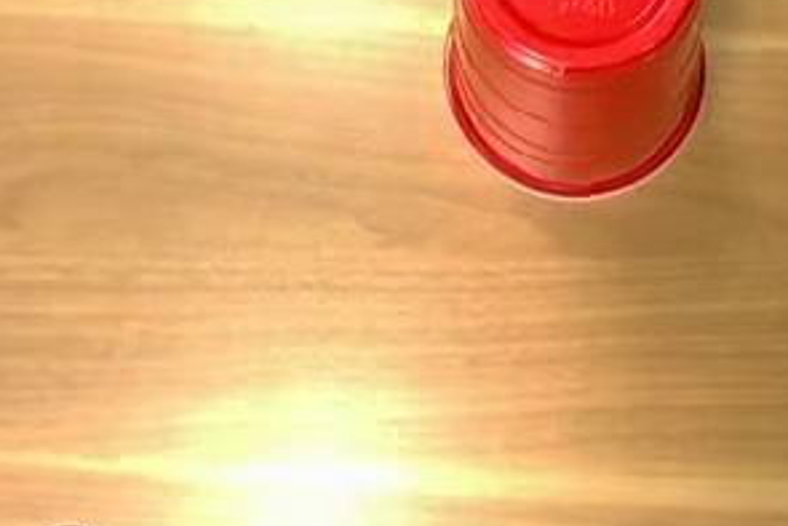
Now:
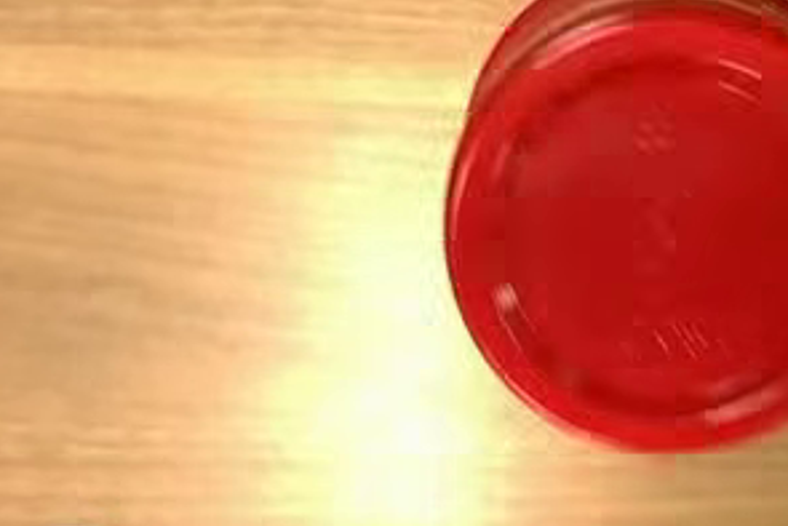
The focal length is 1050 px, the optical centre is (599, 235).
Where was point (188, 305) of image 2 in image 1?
[242, 168]
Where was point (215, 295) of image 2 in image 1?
[262, 160]
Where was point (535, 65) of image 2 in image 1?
out of view
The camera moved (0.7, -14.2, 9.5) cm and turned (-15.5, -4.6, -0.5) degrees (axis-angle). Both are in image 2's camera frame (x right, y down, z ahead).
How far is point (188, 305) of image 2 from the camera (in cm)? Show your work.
Same point in image 1: (242, 168)
Lens distortion: small
With the camera's turn undone = (242, 168) rotated by (15.5, 4.6, 0.5) degrees = (319, -127)
Disparity in y = -127 - 305 = -432 px
Pixels from centre = -127 - 235 = -362 px
Depth = (focal length * move down - pixels from centre * move ahead) / disparity = (1050 * (-14.2) - (-362) * 9.5) / (-432) = (-14910 - (-3439)) / (-432) = -11471 / (-432) = 26.6 cm
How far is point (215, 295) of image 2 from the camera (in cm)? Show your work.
Same point in image 1: (262, 160)
Lens distortion: small
With the camera's turn undone = (262, 160) rotated by (15.5, 4.6, 0.5) degrees = (339, -136)
Disparity in y = -136 - 295 = -431 px
Pixels from centre = -136 - 235 = -371 px
Depth = (focal length * move down - pixels from centre * move ahead) / disparity = (1050 * (-14.2) - (-371) * 9.5) / (-431) = (-14910 - (-3524.5)) / (-431) = -11385.5 / (-431) = 26.4 cm
